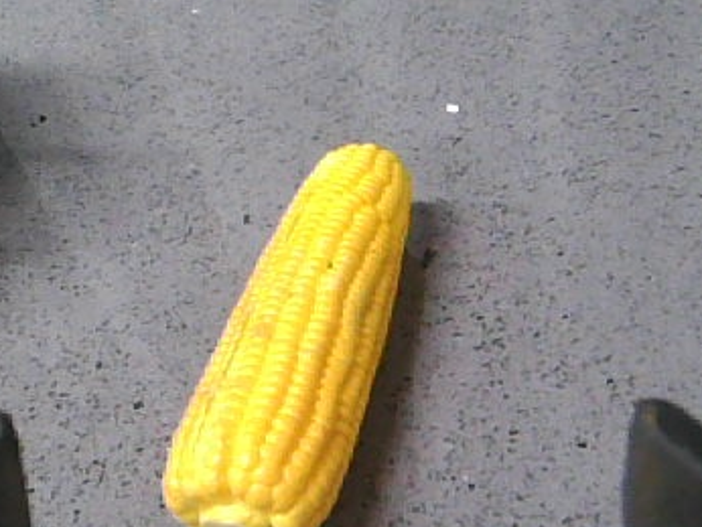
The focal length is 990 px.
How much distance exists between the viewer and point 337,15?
51.8 centimetres

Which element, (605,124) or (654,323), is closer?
(654,323)

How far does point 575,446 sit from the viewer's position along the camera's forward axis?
1.016ft

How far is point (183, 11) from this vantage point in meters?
0.549

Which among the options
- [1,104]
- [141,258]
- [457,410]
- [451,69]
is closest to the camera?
[457,410]

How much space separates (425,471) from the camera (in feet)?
1.023

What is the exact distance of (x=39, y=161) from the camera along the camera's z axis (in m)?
0.465

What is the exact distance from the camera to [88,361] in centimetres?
36.7

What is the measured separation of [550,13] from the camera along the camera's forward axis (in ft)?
1.595

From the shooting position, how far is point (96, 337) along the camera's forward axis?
37.5 centimetres

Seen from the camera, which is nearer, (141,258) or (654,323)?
(654,323)

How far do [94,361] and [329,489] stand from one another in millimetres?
127

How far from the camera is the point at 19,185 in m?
0.453

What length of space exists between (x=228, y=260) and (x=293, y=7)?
0.641ft

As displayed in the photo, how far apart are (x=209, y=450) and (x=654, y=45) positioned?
29.2cm

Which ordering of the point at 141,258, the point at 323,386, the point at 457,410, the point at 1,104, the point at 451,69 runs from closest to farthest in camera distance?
the point at 323,386, the point at 457,410, the point at 141,258, the point at 451,69, the point at 1,104

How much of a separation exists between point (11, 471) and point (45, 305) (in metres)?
0.309

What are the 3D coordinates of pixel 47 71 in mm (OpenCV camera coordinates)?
(-163, -103, 524)

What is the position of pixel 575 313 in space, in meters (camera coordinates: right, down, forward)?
(0.077, 0.017, 0.348)

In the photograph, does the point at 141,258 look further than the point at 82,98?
No

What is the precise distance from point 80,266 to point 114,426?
0.089 meters

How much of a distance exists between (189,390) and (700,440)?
10.68 inches

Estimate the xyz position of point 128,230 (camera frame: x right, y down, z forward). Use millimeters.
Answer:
(-94, -14, 417)
